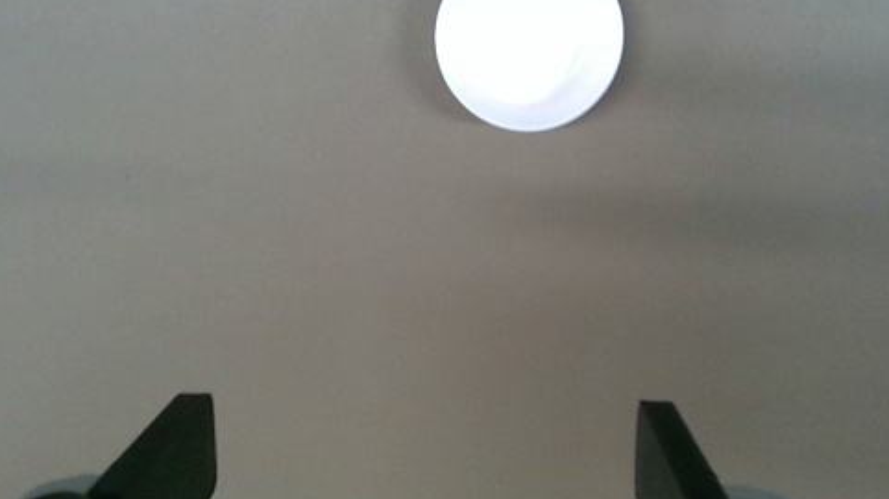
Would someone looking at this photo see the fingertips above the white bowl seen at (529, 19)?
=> No.
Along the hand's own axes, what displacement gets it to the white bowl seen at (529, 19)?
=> 4.9 centimeters right; 13.6 centimeters up; 33.4 centimeters forward.
